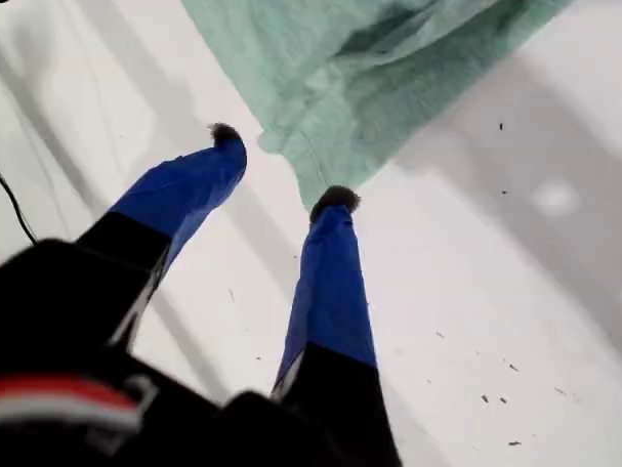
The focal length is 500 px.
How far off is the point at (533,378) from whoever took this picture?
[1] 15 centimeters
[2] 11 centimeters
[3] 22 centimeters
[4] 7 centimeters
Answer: [3] 22 centimeters
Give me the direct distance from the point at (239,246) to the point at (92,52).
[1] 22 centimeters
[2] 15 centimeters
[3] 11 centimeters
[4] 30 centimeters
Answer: [2] 15 centimeters
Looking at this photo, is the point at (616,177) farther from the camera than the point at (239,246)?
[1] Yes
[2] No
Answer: [2] No
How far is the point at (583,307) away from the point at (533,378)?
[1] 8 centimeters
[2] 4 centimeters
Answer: [2] 4 centimeters
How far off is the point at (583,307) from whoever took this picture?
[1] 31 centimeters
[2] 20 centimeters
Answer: [2] 20 centimeters
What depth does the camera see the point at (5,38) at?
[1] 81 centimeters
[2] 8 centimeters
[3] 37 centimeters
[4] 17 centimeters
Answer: [3] 37 centimeters
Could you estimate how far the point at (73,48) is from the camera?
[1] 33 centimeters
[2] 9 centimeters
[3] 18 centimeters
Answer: [1] 33 centimeters
